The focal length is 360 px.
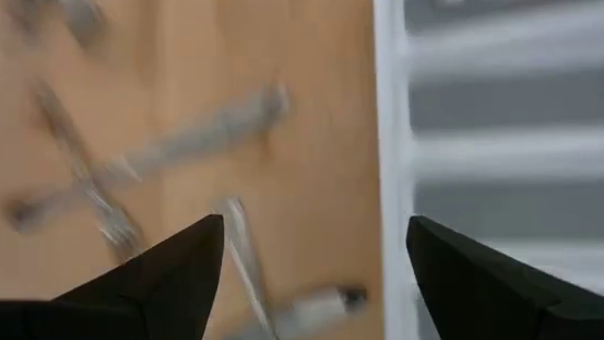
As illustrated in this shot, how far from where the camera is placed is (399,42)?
0.652 feet

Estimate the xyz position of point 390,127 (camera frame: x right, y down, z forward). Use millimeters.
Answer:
(49, -24, 200)

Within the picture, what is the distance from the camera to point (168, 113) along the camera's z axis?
0.233 meters

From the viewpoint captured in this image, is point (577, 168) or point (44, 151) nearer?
point (577, 168)

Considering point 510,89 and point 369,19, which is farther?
point 369,19

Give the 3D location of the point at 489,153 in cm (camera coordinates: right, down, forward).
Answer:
(9.8, -0.9, 18.9)

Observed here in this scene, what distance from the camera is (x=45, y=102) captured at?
25.2 centimetres

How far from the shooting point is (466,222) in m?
0.187

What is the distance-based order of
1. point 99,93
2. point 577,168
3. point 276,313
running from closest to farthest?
point 577,168
point 276,313
point 99,93

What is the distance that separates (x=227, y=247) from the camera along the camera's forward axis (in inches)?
8.61

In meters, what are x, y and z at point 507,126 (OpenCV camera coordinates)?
(0.107, -0.023, 0.189)

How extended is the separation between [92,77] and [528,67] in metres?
0.274

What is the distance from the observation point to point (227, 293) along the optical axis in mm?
217

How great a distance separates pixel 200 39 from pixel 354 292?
187 mm

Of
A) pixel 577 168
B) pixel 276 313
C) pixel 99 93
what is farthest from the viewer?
pixel 99 93

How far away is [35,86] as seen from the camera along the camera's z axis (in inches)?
10.03

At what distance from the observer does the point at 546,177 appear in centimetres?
18.1

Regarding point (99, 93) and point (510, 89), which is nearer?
point (510, 89)

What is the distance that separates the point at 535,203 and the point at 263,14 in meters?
0.188

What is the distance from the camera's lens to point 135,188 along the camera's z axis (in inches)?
9.19

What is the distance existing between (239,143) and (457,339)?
167 millimetres

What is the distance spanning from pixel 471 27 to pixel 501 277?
0.160m

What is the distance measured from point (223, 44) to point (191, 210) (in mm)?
110
